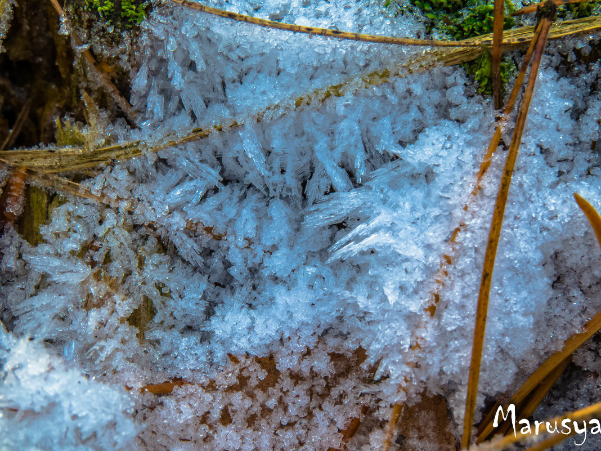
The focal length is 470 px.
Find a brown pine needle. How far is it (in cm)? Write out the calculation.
Pixel: (505, 112)
Edges: (464, 208), (541, 22)
Size in pixels = √((541 − 464)² + (208 − 22)²) = 201 px
Actual size ≈ 2.5 cm
Distance from the camera = focal length × actual size ÷ size in pixels = 470 × 2.5 ÷ 201 = 5.8 cm
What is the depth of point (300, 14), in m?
0.06
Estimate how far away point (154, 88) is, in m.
0.07
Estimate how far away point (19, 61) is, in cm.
7.5
